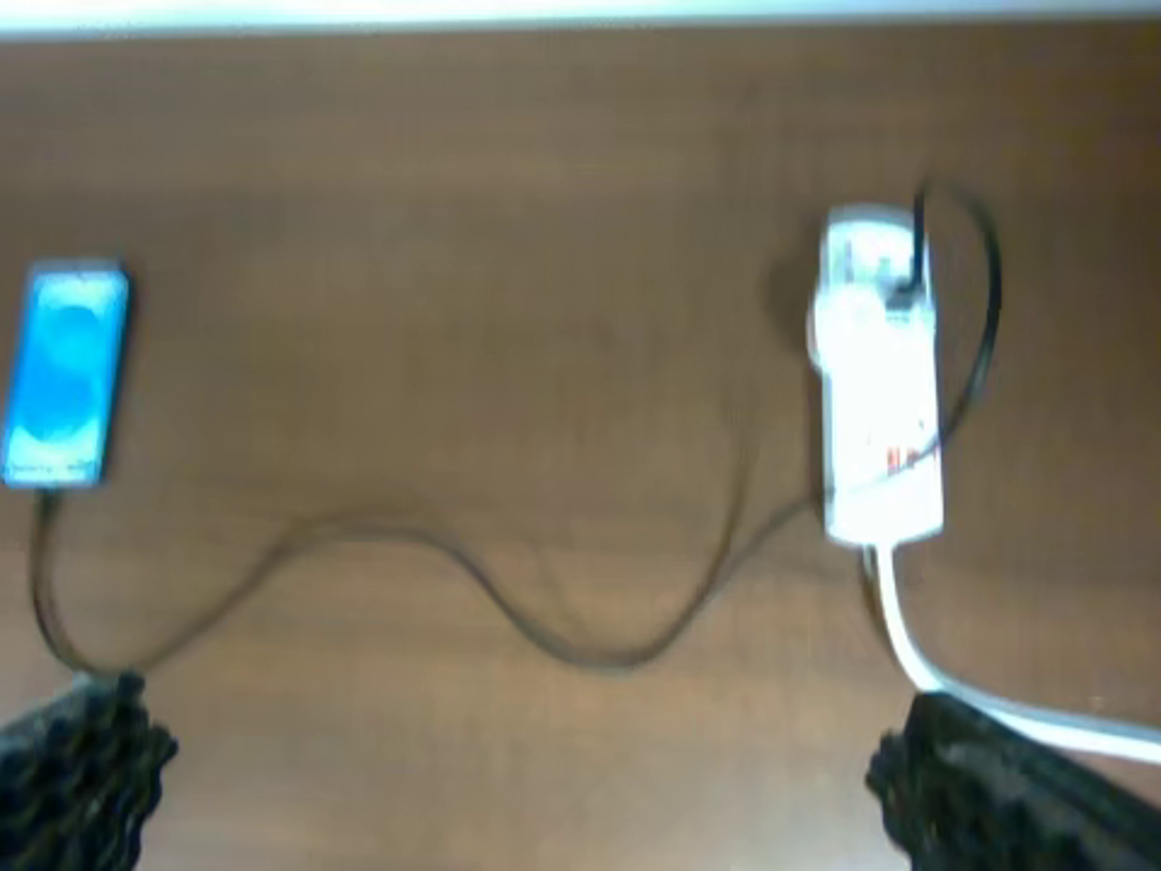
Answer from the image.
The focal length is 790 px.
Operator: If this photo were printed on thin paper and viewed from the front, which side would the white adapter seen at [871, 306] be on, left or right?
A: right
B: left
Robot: A
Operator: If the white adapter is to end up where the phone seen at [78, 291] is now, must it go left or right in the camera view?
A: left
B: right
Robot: A
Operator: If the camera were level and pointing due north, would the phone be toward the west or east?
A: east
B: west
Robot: B
